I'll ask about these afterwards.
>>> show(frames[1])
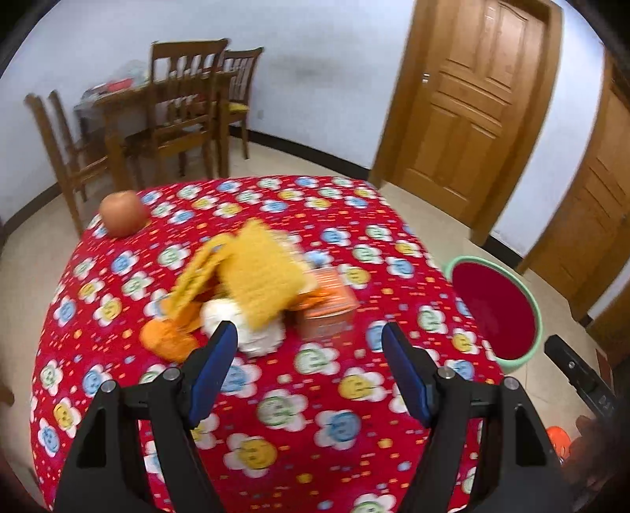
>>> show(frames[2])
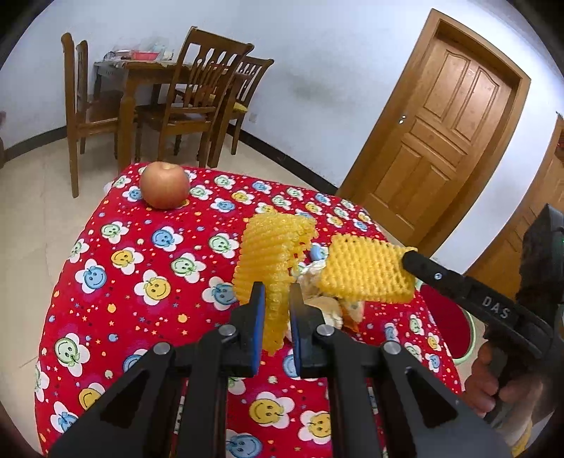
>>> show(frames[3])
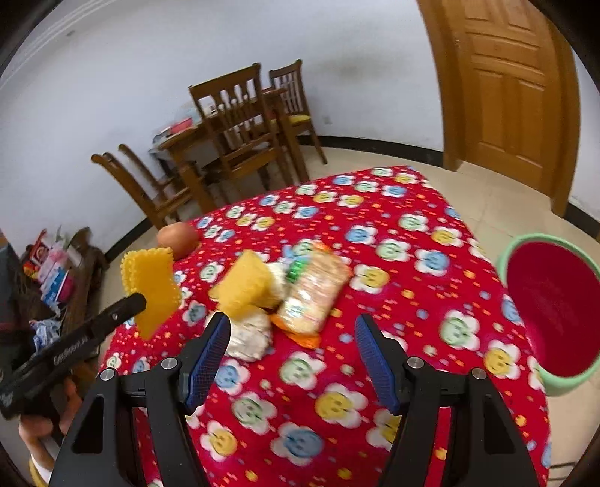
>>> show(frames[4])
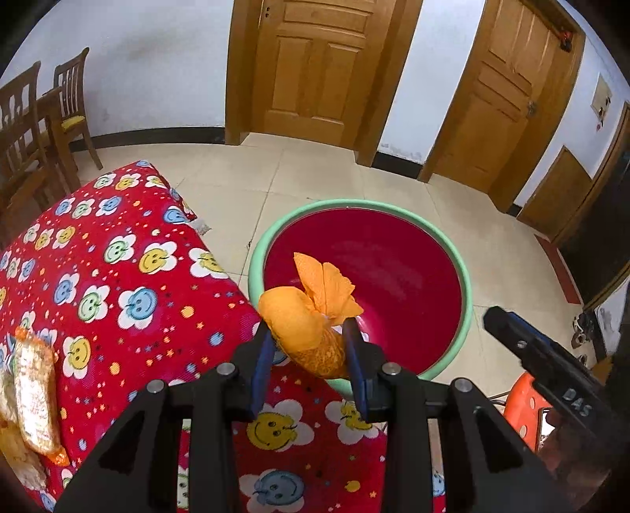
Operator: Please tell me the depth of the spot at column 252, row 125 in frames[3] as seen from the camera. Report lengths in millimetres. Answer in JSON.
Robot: {"value_mm": 1109}
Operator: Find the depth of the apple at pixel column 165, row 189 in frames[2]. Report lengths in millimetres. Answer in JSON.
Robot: {"value_mm": 255}
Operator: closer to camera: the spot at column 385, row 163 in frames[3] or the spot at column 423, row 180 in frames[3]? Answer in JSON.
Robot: {"value": "spot at column 423, row 180 in frames[3]"}
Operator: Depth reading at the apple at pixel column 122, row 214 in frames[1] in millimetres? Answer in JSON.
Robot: {"value_mm": 253}
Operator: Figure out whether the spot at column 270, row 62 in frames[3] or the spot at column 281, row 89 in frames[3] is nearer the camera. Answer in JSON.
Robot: {"value": "spot at column 281, row 89 in frames[3]"}
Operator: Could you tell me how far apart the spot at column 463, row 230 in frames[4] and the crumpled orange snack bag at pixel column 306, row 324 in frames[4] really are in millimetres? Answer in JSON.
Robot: {"value_mm": 1525}
